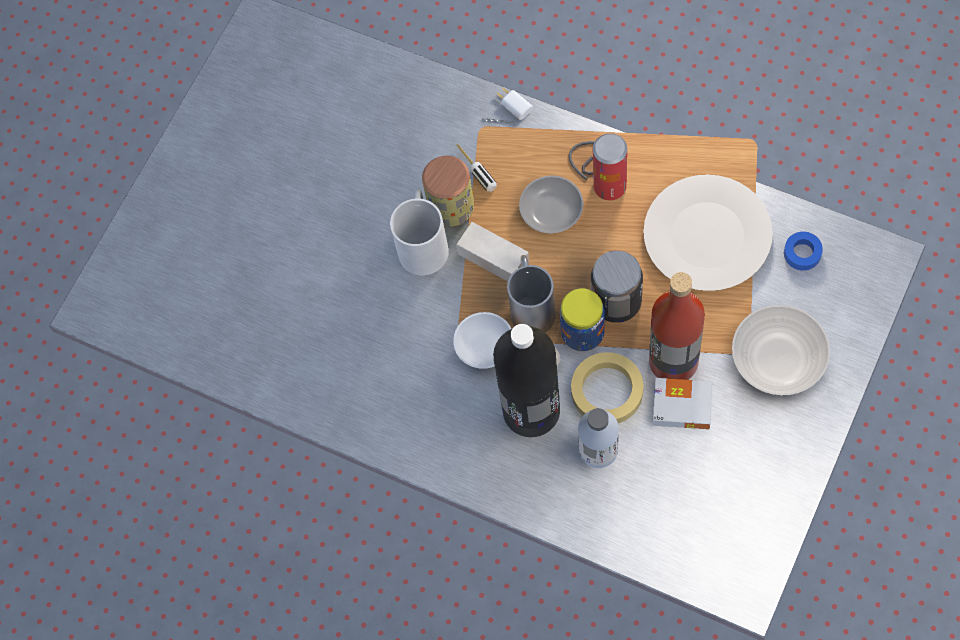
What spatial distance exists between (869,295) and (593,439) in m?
0.516

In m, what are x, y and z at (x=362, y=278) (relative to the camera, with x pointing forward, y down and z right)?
(2.757, -0.066, -0.186)

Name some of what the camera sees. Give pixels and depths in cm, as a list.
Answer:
- bowl [479,338]: 269.9 cm
- plate [708,231]: 274.2 cm

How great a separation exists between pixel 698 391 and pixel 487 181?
0.485m

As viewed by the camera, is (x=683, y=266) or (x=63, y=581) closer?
(x=683, y=266)

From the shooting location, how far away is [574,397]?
2632 mm

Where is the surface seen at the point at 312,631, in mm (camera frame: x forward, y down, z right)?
(3423, 612, -329)

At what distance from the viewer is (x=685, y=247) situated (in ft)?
8.969

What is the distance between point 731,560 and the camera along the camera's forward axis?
2545 mm

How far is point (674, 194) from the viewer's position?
2.761 metres

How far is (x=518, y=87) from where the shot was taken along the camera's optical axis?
3.854 meters

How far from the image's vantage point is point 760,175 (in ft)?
12.242

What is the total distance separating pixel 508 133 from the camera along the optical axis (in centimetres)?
283.7

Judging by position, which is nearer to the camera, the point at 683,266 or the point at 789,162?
the point at 683,266

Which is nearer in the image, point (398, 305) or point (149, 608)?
point (398, 305)

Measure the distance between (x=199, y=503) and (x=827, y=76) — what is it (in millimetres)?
1632

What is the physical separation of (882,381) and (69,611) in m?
1.699

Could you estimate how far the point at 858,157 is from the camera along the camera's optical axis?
3.732 m
